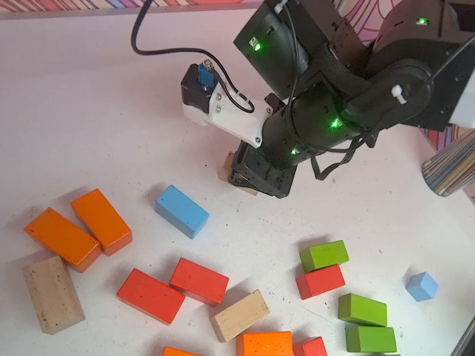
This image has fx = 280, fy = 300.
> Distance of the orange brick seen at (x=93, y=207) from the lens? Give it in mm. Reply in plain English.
From where the picture was taken, the orange brick seen at (x=93, y=207) is about 300mm away.
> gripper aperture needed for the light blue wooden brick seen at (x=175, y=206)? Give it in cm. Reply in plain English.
The breadth of the light blue wooden brick seen at (x=175, y=206) is about 3.5cm.
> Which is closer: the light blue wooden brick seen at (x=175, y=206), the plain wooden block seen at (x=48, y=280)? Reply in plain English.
Of the light blue wooden brick seen at (x=175, y=206) and the plain wooden block seen at (x=48, y=280), nearest the camera position is the plain wooden block.
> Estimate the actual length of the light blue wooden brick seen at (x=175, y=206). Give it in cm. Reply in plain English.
The true length of the light blue wooden brick seen at (x=175, y=206), not its pixel size, is 6.1cm.
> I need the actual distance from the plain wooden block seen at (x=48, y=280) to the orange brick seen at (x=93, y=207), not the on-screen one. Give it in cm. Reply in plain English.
The Euclidean distance from the plain wooden block seen at (x=48, y=280) to the orange brick seen at (x=93, y=207) measures 7.7cm.
